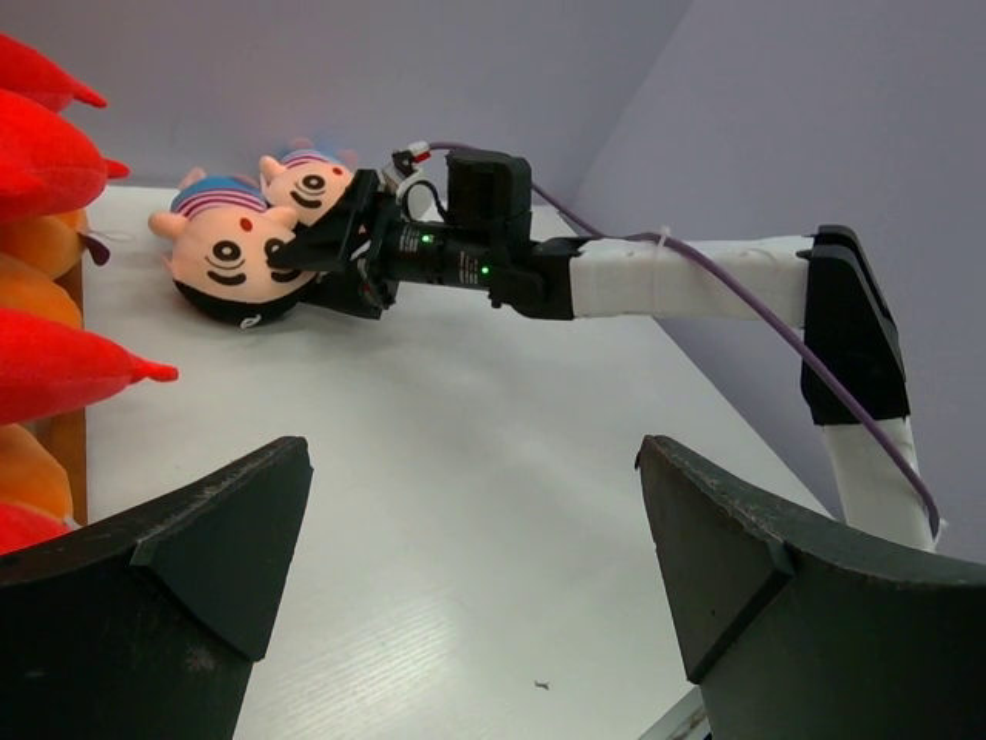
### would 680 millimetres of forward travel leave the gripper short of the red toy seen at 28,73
no

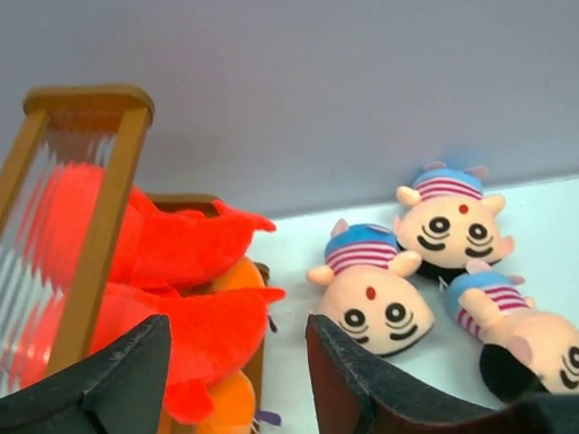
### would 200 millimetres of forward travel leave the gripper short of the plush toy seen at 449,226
yes

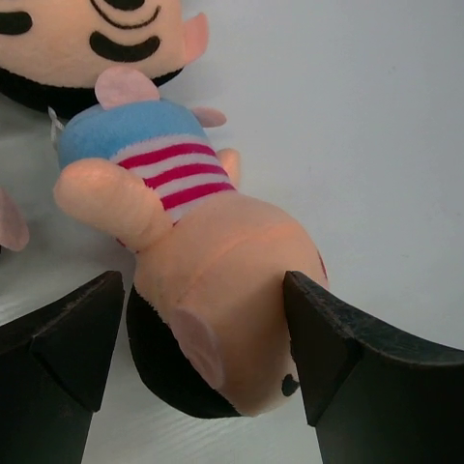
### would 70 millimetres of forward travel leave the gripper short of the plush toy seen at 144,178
no

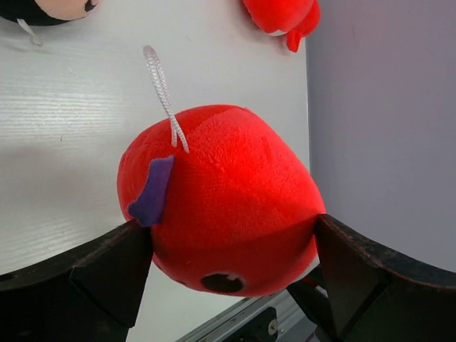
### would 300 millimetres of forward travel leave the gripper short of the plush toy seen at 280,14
yes

